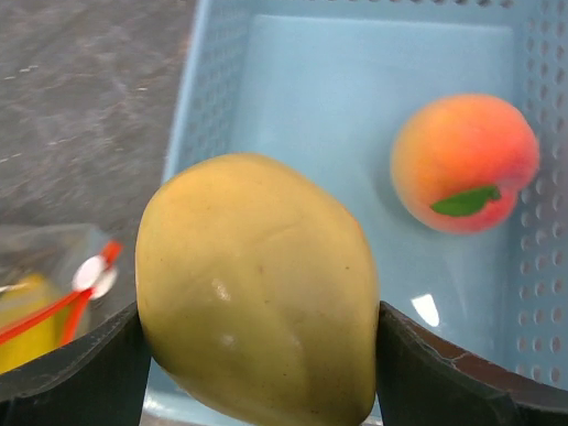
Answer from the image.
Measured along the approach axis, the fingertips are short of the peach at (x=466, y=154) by 102 mm.
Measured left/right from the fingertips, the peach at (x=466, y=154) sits 107 mm right.
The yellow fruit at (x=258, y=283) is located 48 mm from the end effector's fingertips.
